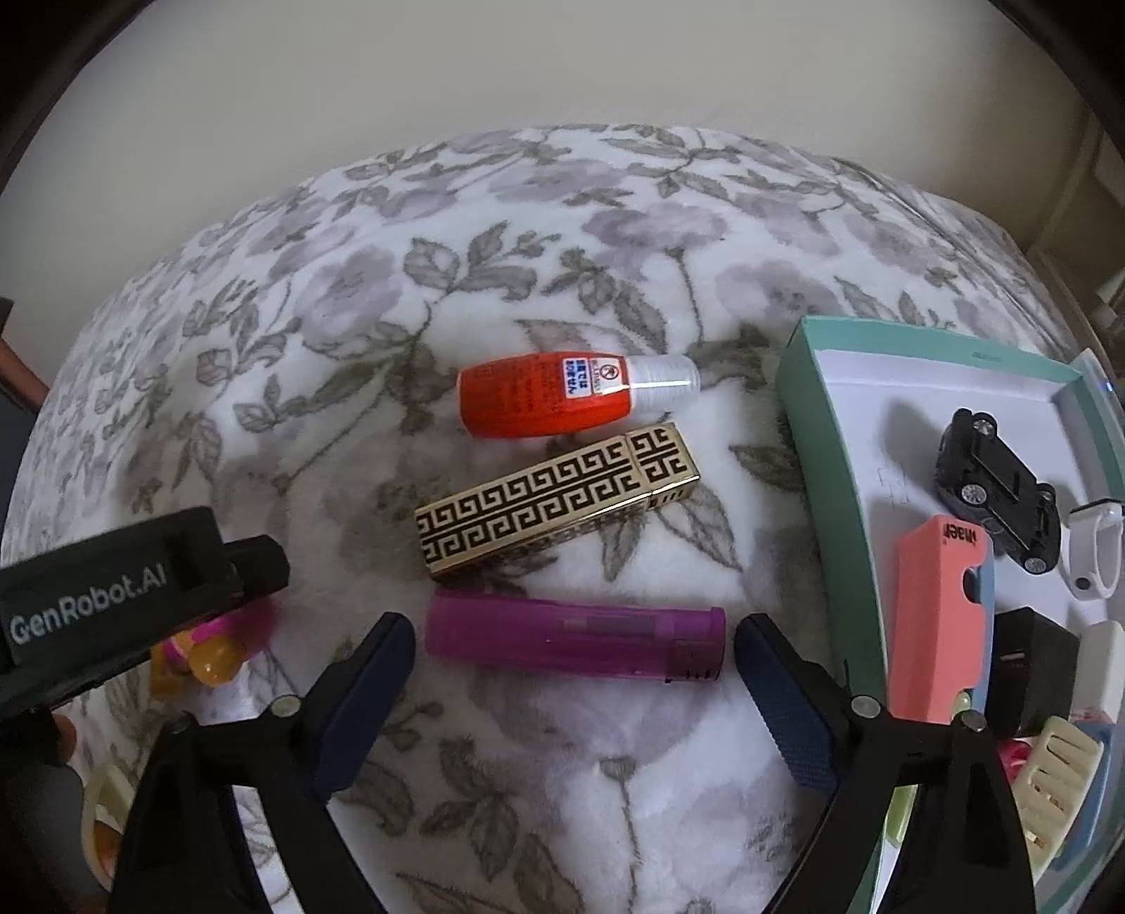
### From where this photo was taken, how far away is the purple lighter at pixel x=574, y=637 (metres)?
0.104 metres

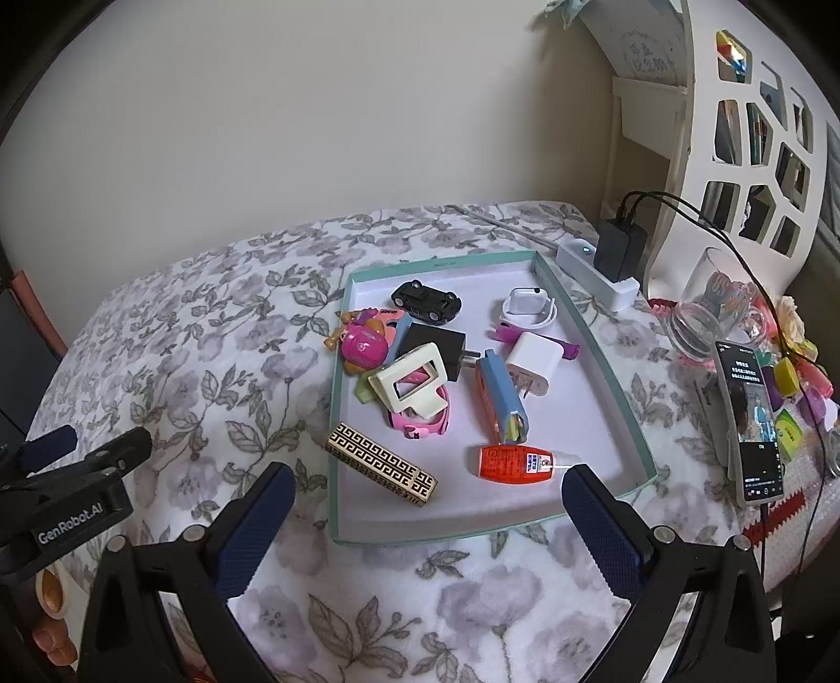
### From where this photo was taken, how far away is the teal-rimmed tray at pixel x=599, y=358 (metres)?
0.254 metres

